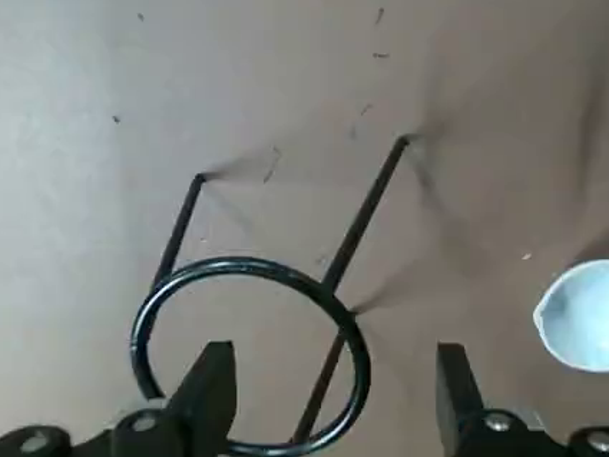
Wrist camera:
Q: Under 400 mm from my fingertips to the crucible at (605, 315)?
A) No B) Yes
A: B)
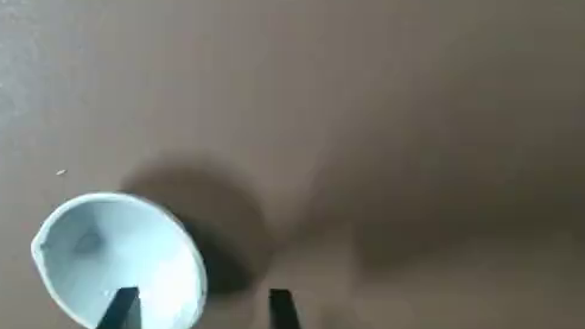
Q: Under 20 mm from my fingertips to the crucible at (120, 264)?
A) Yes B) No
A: B)
